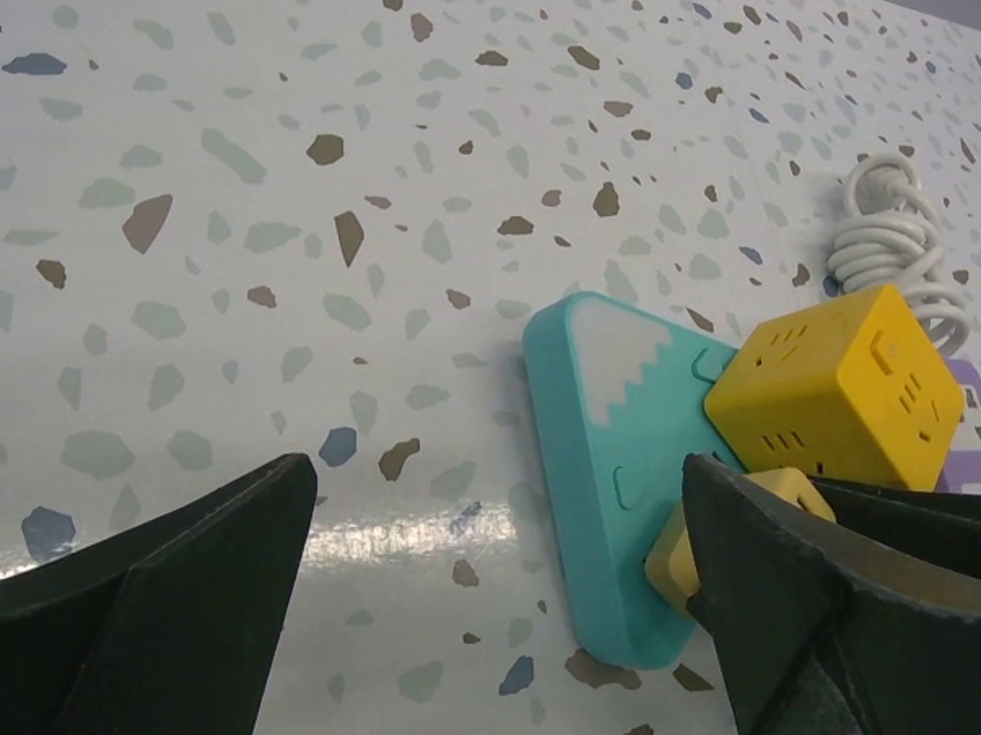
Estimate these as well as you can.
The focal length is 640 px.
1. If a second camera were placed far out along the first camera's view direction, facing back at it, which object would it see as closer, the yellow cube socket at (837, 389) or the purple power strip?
the purple power strip
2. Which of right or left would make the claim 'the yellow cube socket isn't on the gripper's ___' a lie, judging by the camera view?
right
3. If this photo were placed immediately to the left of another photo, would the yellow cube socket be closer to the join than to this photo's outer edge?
yes
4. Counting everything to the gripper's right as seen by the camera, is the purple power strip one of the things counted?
yes
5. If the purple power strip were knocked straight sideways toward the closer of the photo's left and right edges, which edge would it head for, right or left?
right
